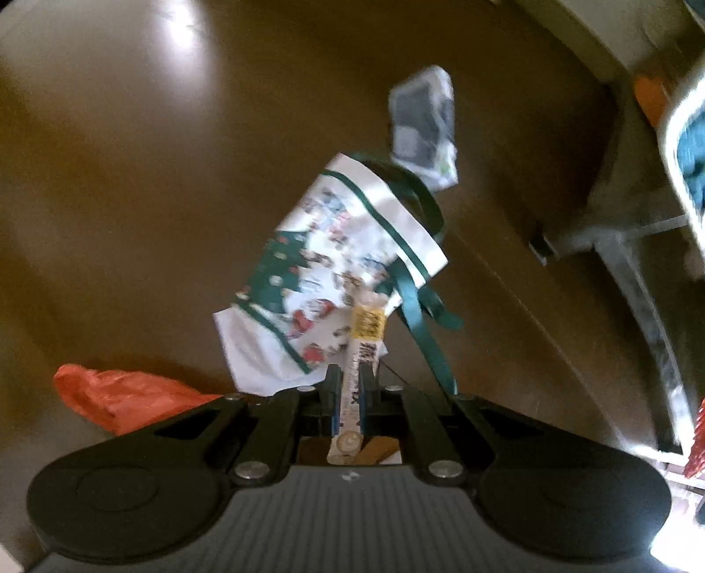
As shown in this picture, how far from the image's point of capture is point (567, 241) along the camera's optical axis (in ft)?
0.964

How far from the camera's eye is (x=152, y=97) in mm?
281

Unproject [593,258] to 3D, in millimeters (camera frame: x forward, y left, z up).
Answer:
(360, -333, 48)

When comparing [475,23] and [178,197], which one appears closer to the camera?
[178,197]

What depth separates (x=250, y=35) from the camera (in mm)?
307

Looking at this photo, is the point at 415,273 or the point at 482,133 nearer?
the point at 415,273

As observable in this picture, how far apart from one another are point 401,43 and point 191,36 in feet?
0.908

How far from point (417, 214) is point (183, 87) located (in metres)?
0.301

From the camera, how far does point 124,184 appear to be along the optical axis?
0.886ft

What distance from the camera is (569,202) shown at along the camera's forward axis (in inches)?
14.25

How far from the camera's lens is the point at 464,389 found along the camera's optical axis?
1.015ft

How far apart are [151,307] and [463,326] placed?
30.1cm

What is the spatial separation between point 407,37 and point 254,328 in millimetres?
414

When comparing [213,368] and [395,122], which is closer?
[213,368]

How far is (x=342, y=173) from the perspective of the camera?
0.948ft

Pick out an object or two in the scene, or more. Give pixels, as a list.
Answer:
- thin wrapper strip (368, 336)

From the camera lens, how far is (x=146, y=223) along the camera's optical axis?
0.896ft

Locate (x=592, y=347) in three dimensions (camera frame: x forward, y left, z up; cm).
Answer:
(34.6, -32.1, -7.1)
